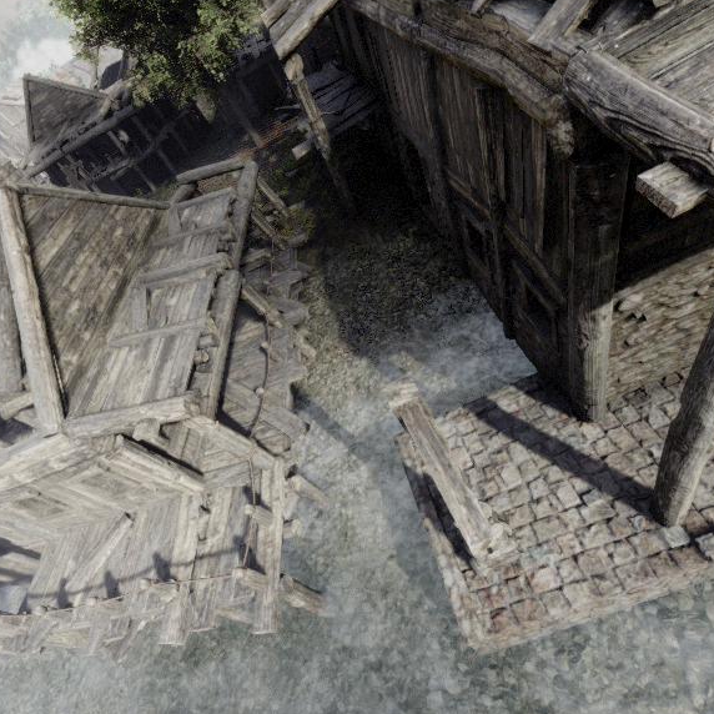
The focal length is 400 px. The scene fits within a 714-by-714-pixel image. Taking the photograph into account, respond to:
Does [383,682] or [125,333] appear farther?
[125,333]

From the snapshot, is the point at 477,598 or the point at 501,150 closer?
the point at 501,150

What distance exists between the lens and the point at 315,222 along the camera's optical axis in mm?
15267

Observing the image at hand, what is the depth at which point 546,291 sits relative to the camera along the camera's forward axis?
21.9ft

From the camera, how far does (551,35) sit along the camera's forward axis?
407cm

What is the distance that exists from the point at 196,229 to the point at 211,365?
17.0ft

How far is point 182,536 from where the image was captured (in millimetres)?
8582

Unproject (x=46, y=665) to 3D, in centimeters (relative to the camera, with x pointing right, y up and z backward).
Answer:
(-913, -910, -1128)

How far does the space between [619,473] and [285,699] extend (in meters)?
8.03

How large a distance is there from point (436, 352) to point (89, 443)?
27.5 feet

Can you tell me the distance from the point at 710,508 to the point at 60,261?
1288 cm

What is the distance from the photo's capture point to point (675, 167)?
3137 mm

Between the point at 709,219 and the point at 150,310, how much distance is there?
1037 cm

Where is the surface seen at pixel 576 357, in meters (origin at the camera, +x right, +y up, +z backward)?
(3.45, -0.02, -6.39)

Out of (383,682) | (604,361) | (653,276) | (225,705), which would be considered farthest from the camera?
(225,705)

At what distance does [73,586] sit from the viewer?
9099 millimetres

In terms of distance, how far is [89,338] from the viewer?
28.7 feet

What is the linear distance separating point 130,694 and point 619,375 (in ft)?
44.0

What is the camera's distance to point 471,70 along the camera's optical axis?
5782mm

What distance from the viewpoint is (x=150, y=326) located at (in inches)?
352

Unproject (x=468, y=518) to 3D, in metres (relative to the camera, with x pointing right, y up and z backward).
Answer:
(0.78, -1.13, -2.77)

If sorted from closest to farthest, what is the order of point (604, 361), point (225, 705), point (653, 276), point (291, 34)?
1. point (653, 276)
2. point (604, 361)
3. point (225, 705)
4. point (291, 34)

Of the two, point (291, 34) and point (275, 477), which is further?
point (291, 34)
